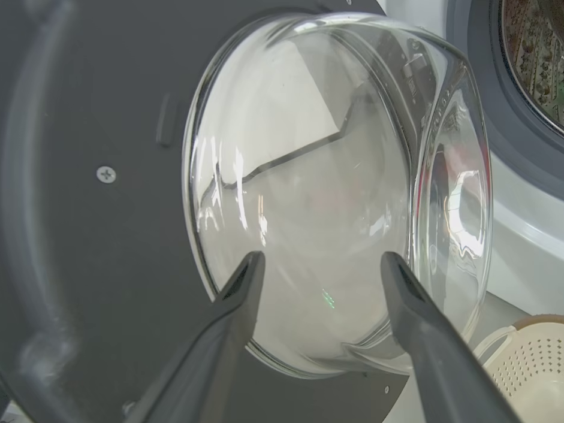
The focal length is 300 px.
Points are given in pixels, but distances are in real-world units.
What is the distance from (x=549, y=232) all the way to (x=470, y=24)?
0.909 ft

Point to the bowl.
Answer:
(320, 177)

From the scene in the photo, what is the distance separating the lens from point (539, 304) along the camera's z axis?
427 millimetres

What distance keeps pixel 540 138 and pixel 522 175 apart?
0.159 ft

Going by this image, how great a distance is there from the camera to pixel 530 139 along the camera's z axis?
0.316 meters

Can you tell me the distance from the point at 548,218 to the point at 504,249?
0.097 meters

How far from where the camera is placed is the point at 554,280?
1.205 ft

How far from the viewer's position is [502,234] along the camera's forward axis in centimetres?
39.7

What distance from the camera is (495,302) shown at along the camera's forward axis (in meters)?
0.523

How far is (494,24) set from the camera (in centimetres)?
29.0

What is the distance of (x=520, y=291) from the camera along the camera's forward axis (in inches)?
17.77

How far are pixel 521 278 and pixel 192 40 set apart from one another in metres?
0.545

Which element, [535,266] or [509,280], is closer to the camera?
[535,266]

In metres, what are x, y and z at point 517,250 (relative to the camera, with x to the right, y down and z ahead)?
(0.347, 0.057, 0.394)

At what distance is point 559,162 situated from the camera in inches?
11.78

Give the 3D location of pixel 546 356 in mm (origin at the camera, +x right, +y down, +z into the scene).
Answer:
(388, 214, 381)
